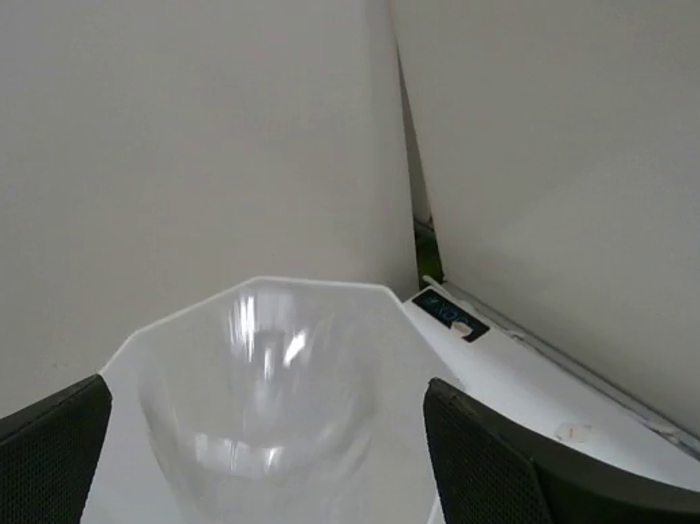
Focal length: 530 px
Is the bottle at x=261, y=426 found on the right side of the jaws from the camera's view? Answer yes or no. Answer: No.
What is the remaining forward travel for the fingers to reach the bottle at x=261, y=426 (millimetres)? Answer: 108
